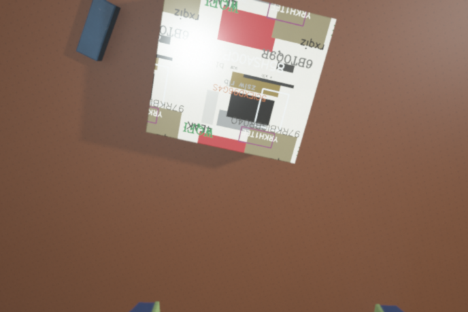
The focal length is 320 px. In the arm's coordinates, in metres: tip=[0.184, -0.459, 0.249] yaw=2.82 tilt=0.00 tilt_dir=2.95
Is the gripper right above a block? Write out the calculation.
Block: pixel (98, 29)
Spot straight below the gripper: (246, 140)
Error right in the image ~ -0.156 m
Error up in the image ~ 0.104 m
Image right, in the arm's axes = (cos(yaw), sin(yaw)) = (cos(2.82), sin(2.82)) = (-0.949, 0.316)
Image up, in the arm's axes = (-sin(yaw), cos(yaw)) = (-0.316, -0.949)
Move = error right * image right + error up * image up = -0.156 * (-0.949, 0.316) + 0.104 * (-0.316, -0.949) = (0.115, -0.148) m
Goal = tip + move = (0.184, -0.459) + (0.115, -0.148) = (0.299, -0.607) m
Distance to move = sqrt(0.115**2 + (-0.148)**2) = 0.187 m
Lined up (within 0.02 m)? 0.187 >= 0.02, so no
